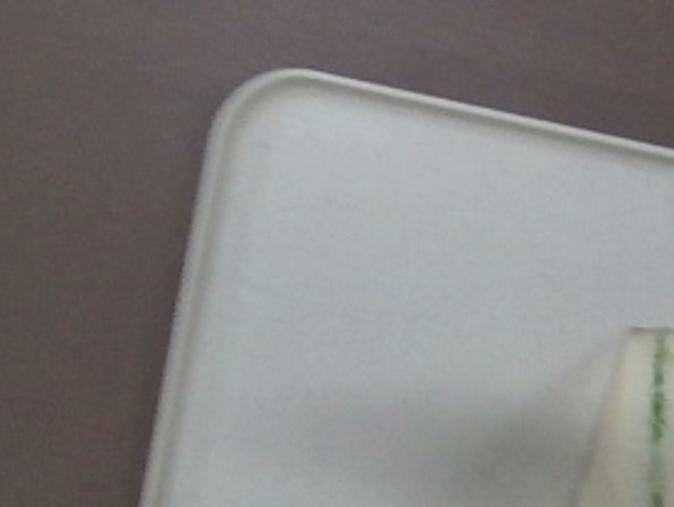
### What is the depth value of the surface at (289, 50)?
Measured from the camera, the surface at (289, 50) is 38.9 cm away.

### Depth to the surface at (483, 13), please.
Seen from the camera, the surface at (483, 13) lies at a depth of 37.7 cm.

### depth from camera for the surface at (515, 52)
Measured from the camera, the surface at (515, 52) is 37.5 cm away.

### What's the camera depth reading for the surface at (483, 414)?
In camera coordinates, the surface at (483, 414) has a depth of 38.0 cm.

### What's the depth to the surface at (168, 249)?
The distance from the camera to the surface at (168, 249) comes out to 39.9 cm.

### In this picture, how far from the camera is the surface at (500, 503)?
Relative to the camera, the surface at (500, 503) sits at a depth of 38.0 cm.

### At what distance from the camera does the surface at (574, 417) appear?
Relative to the camera, the surface at (574, 417) sits at a depth of 37.5 cm.

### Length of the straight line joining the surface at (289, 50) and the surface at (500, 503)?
distance from the surface at (289, 50) to the surface at (500, 503) is roughly 20.1 cm

